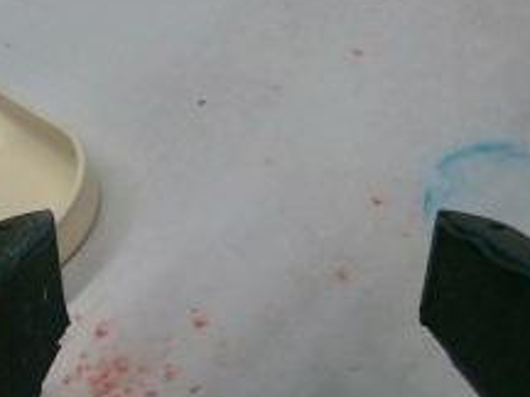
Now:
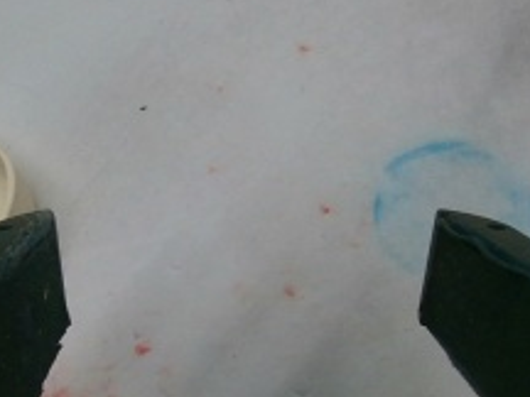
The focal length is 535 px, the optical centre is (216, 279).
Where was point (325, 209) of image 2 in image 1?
[376, 201]
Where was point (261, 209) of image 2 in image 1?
[315, 199]
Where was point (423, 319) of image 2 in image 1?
on the gripper
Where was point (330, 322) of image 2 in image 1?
[380, 304]
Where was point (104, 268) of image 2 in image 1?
[163, 247]
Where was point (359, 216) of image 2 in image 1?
[410, 209]
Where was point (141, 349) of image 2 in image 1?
[198, 322]
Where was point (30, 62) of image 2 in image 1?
[93, 56]
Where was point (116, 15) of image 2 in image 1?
[176, 16]
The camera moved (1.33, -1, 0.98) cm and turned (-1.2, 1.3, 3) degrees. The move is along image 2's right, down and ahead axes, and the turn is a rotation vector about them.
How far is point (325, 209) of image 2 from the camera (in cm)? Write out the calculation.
In image 1: (376, 201)
Lens distortion: small
With the camera's turn undone = (376, 201) rotated by (1.2, -1.3, -3) degrees = (359, 182)
Shift in x = 359 - 325 = 34 px
Pixels from centre = 359 - 216 = 143 px
Depth = (focal length × move right - pixels from centre × move ahead) / shift = (535 × 1.33 - 143 × 0.98) / 34 = (711.55 - 140.14) / 34 = 571.41 / 34 = 16.8 cm
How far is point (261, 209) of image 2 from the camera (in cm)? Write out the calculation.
In image 1: (315, 199)
Lens distortion: small
With the camera's turn undone = (315, 199) rotated by (1.2, -1.3, -3) degrees = (298, 183)
Shift in x = 298 - 261 = 37 px
Pixels from centre = 298 - 216 = 82 px
Depth = (focal length × move right - pixels from centre × move ahead) / shift = (535 × 1.33 - 82 × 0.98) / 37 = (711.55 - 80.36) / 37 = 631.19 / 37 = 17.1 cm
